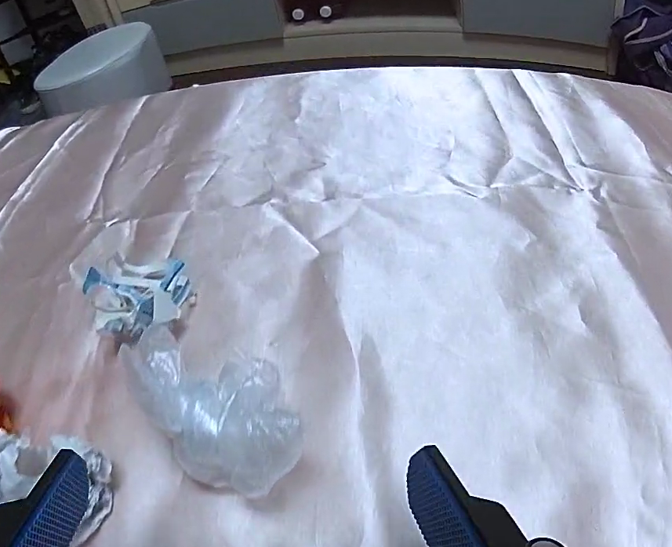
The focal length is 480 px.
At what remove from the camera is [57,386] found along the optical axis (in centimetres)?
17.9

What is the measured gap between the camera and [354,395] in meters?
0.168

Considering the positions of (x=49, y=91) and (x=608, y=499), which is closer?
(x=608, y=499)

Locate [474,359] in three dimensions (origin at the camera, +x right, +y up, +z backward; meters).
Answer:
(0.053, -0.030, -0.174)

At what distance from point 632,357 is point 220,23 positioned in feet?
4.533

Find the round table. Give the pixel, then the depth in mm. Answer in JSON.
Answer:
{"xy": [521, 302], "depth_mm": 190}

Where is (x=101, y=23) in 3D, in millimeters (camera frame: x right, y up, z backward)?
(-654, 781, -1190)

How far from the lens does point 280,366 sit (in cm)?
17.9

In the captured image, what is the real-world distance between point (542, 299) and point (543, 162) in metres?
0.102

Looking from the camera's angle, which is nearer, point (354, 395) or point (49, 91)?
point (354, 395)

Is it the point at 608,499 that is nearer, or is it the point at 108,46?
the point at 608,499

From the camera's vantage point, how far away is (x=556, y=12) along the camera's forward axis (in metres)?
1.104

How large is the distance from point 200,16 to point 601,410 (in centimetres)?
140.5

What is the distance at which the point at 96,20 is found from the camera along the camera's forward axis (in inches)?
46.41

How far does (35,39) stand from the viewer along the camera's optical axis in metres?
1.568

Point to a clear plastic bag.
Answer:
[230,424]

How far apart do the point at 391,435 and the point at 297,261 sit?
0.092m

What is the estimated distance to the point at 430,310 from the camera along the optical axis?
0.626 ft

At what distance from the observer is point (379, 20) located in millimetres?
1275
